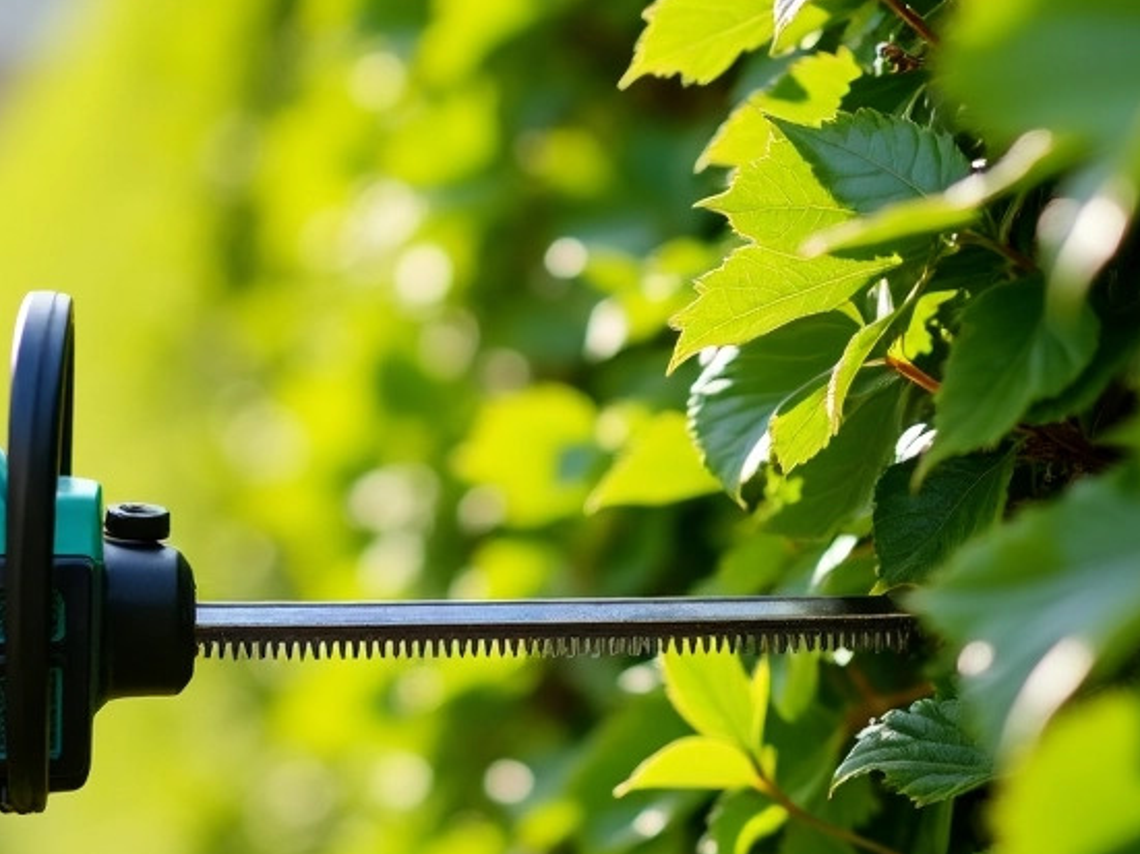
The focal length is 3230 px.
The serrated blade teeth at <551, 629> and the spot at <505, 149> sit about 42.2 cm from each other.
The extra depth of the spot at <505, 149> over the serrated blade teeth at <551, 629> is 38.5 cm.
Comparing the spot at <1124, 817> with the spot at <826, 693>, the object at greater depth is the spot at <826, 693>.
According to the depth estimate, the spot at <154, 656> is 81.5 cm from the camera.
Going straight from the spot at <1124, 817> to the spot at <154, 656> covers 33.1 cm.
